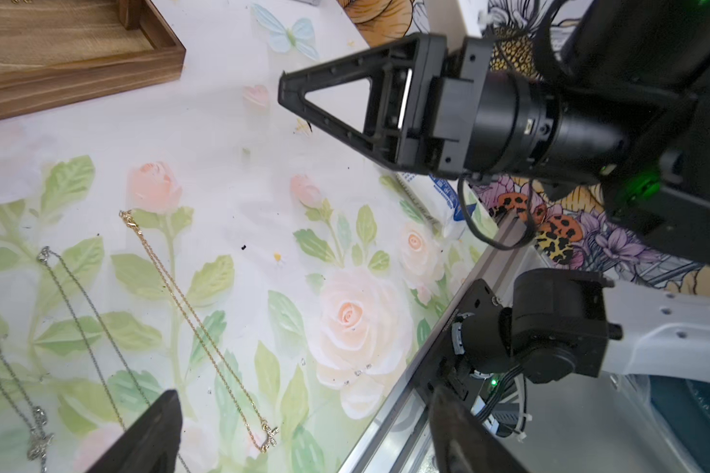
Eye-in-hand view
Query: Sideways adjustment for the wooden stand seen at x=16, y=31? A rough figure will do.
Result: 0.26 metres to the left.
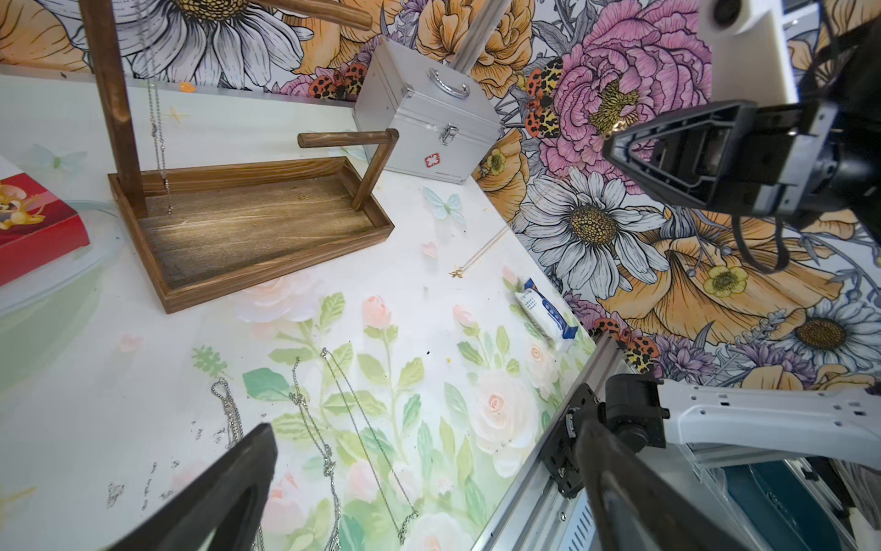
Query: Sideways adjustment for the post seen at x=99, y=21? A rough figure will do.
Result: 0.23 metres to the left.
